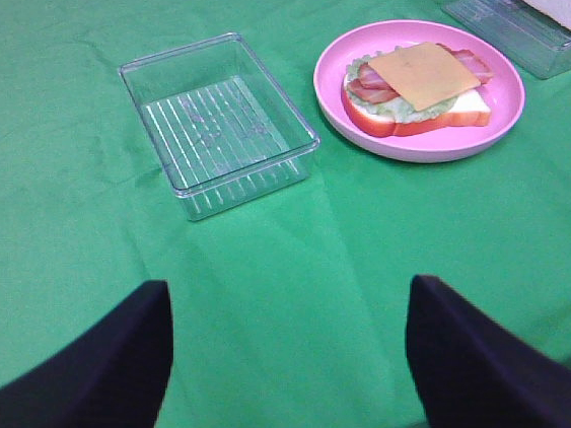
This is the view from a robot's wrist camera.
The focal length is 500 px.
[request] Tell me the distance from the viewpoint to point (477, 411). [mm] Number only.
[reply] 86
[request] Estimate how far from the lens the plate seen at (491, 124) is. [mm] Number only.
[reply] 496
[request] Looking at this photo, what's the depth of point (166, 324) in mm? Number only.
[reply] 116
